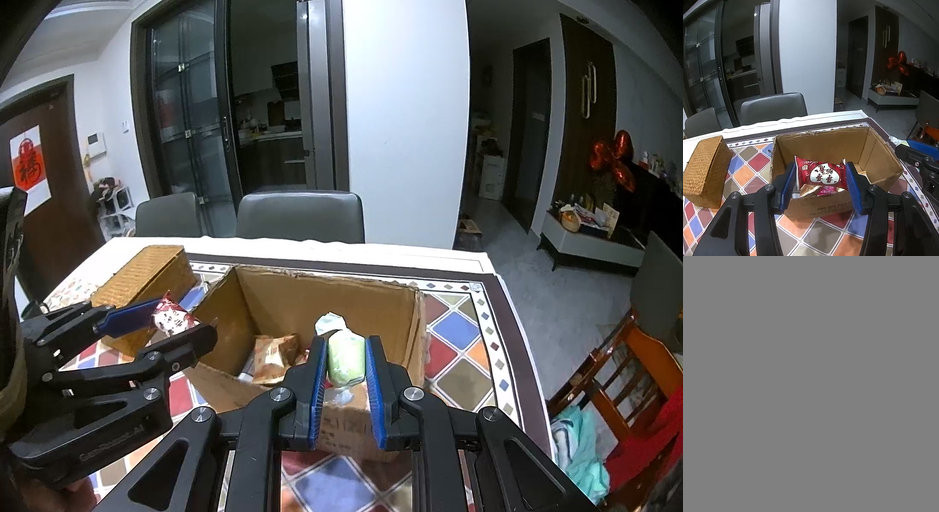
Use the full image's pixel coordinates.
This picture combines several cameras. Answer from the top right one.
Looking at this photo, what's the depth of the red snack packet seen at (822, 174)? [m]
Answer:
Roughly 0.104 m.
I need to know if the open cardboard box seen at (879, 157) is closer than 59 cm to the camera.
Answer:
Yes.
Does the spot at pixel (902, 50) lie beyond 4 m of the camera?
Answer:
No.
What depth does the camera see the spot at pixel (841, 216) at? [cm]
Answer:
Roughly 23.2 cm.
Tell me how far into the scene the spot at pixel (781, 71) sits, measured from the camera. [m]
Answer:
Roughly 1.147 m.
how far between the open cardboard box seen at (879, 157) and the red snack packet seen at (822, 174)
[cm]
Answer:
Roughly 20.6 cm.
